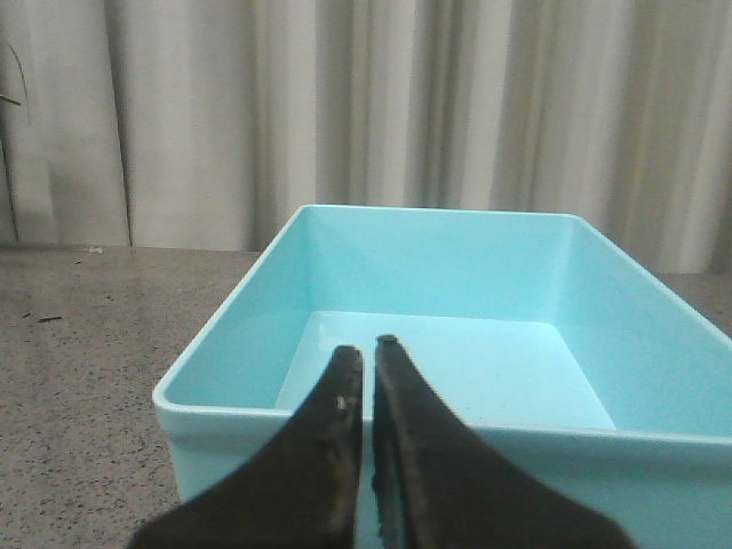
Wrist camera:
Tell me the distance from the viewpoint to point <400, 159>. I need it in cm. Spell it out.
Sixty-three centimetres
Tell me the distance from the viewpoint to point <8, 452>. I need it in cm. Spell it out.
Thirty-two centimetres
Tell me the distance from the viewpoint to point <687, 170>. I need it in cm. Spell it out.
Sixty-four centimetres
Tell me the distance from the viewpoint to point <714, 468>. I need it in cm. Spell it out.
Nineteen centimetres
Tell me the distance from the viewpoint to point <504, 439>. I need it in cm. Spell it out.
Nineteen centimetres
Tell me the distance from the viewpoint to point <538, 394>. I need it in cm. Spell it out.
Thirty-nine centimetres
